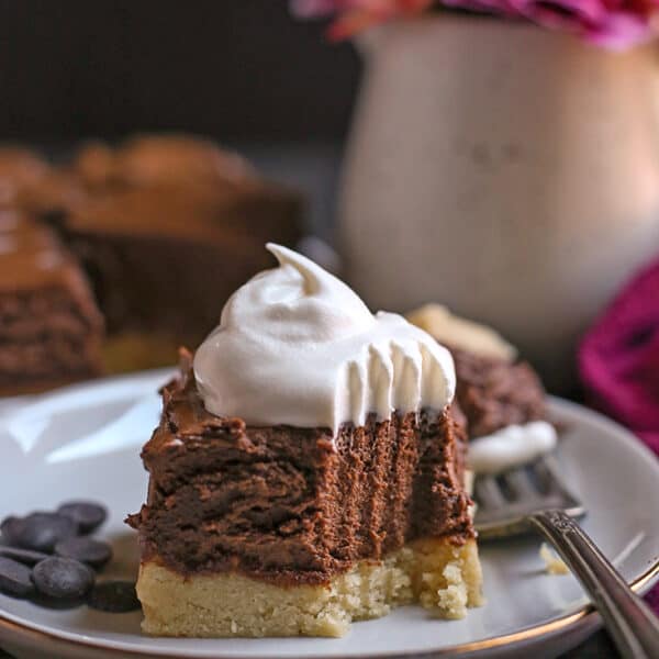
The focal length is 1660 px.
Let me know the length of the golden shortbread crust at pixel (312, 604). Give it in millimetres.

Around 60 millimeters long.

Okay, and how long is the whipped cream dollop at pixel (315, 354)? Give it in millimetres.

I'd say 45 millimeters.

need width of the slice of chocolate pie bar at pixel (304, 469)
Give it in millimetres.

Looks like 58 millimeters.

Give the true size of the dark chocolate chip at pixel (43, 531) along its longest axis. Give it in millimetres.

Somewhere around 12 millimeters.

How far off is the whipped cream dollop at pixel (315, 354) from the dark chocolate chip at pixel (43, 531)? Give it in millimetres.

About 67 millimeters, straight-line.

